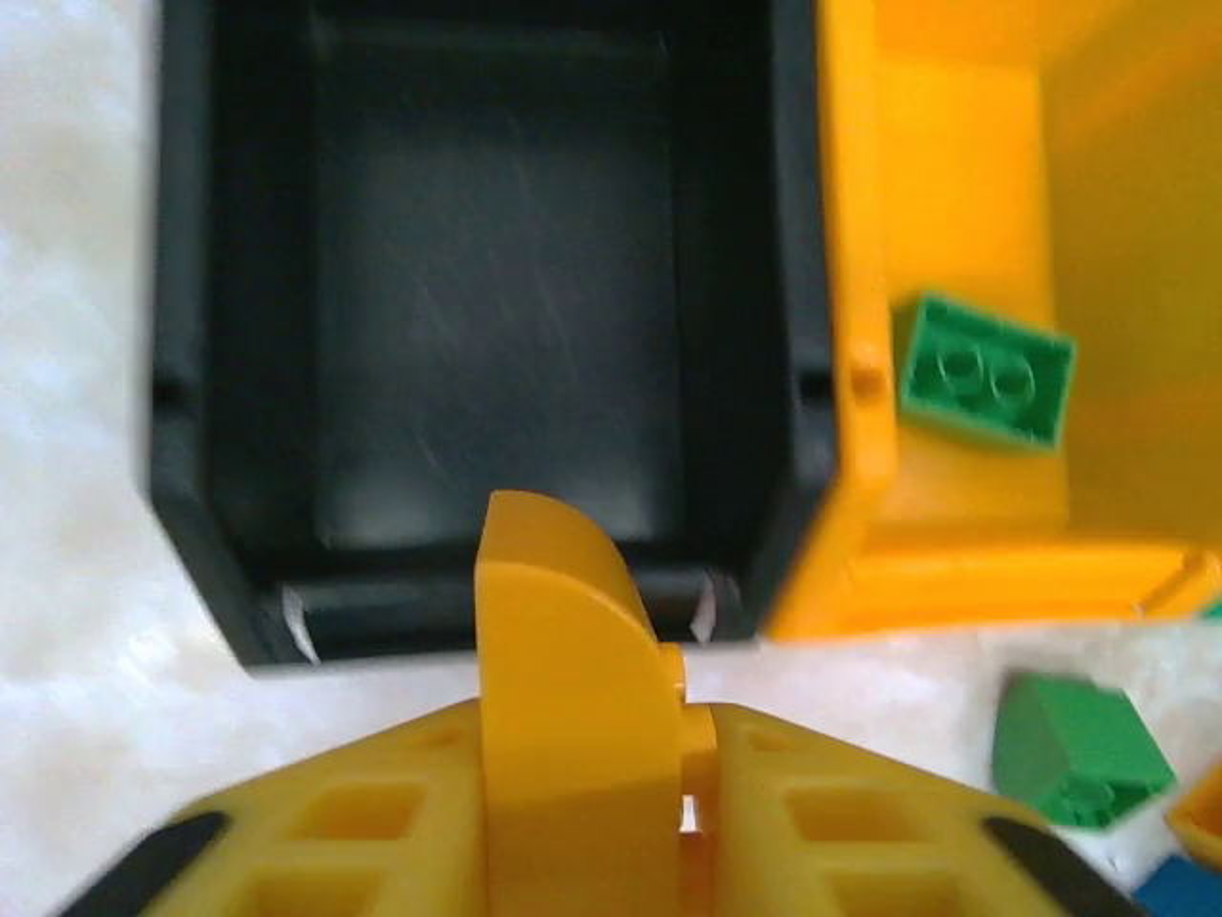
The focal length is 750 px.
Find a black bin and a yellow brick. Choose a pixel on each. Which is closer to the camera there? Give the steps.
Black bin: at (193, 383), depth ≈ 12.4 cm
Yellow brick: at (564, 633), depth ≈ 6.7 cm
Depths: 6.7 < 12.4
Answer: yellow brick
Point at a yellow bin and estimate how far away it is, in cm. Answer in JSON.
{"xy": [850, 230], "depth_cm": 14.0}
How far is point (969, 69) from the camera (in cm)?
23.1
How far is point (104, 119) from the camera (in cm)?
19.8
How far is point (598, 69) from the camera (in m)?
0.21
